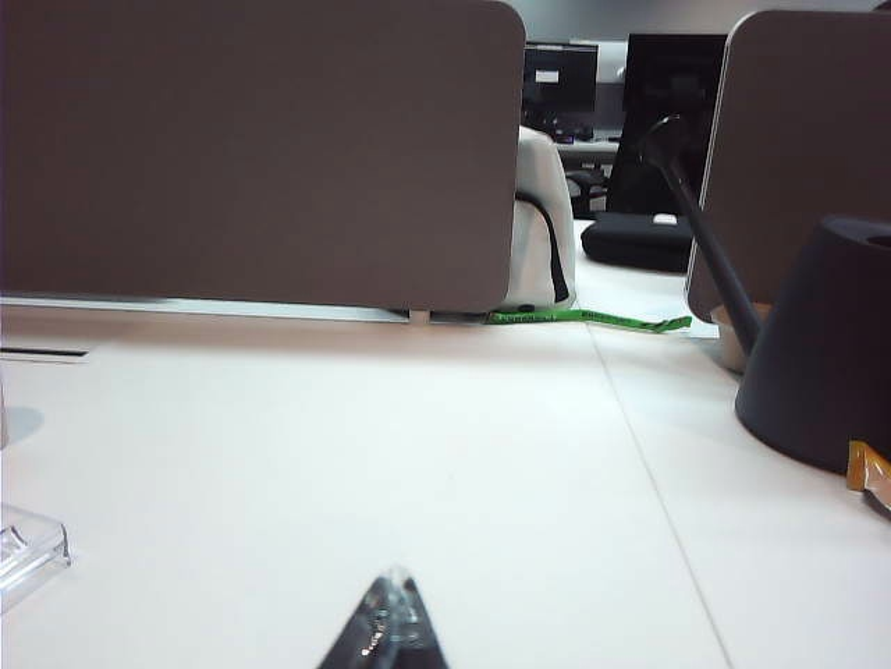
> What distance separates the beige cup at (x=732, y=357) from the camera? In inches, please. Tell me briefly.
25.5 in or so.
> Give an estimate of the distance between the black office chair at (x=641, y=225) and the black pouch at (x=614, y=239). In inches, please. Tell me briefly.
About 3.3 in, straight-line.
